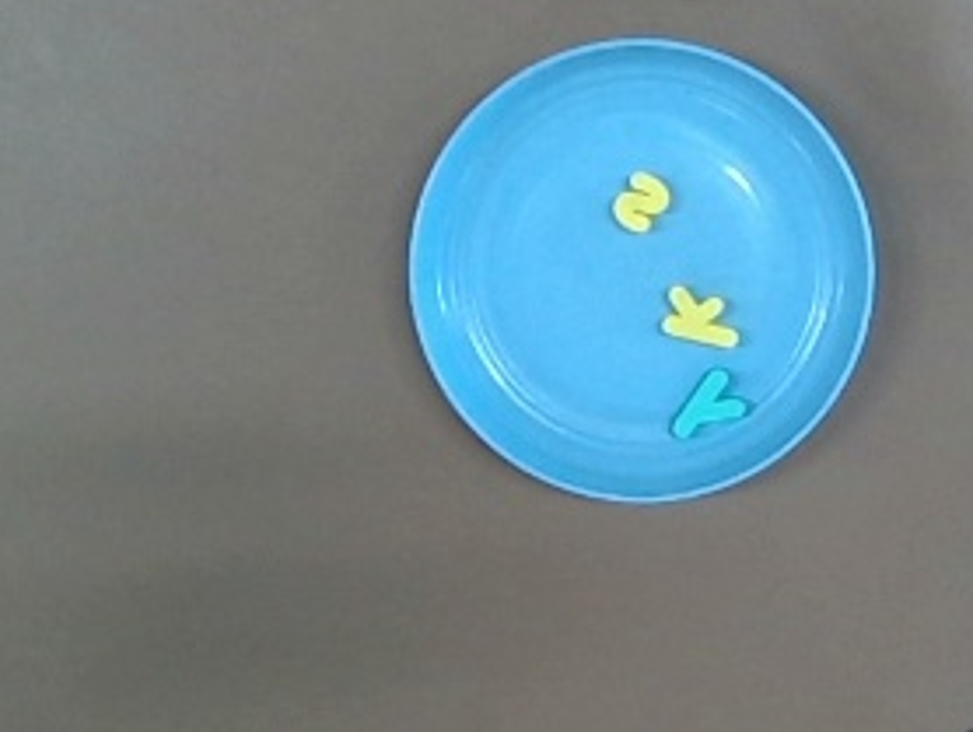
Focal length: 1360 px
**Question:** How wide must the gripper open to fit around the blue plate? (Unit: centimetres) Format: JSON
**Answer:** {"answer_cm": 20.0}

